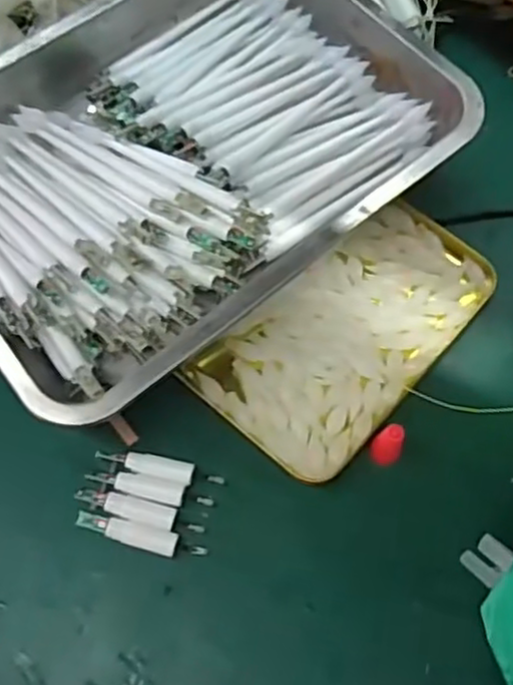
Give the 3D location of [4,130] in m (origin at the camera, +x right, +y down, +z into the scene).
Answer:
(-0.180, -0.152, 0.510)

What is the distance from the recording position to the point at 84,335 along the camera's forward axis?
0.44m

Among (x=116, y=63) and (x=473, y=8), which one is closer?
(x=116, y=63)

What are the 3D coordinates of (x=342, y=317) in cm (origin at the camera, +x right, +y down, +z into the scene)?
(5.8, -1.7, 47.7)

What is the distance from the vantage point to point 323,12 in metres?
0.53

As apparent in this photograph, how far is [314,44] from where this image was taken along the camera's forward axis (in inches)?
21.00

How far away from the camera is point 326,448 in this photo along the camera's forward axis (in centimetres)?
43.6

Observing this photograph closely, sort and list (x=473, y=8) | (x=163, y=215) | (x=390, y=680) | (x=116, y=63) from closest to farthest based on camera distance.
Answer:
(x=390, y=680) < (x=163, y=215) < (x=116, y=63) < (x=473, y=8)

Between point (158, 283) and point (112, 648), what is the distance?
0.681 ft

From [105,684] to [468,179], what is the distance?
0.41m

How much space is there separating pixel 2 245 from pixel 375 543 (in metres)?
0.29

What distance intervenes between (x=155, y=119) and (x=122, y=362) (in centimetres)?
17.1

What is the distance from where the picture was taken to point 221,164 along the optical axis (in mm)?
484

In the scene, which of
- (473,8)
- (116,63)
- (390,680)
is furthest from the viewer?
(473,8)

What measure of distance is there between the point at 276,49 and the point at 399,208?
0.508 ft

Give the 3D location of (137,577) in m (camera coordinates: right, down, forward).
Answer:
(-0.067, 0.133, 0.418)

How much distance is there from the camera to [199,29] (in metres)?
0.55

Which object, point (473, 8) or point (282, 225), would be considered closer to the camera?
point (282, 225)

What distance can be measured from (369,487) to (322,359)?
86mm

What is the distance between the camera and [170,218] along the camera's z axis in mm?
452

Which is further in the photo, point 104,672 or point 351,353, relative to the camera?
point 351,353

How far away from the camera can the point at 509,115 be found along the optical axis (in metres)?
0.56

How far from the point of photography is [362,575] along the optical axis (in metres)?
0.42
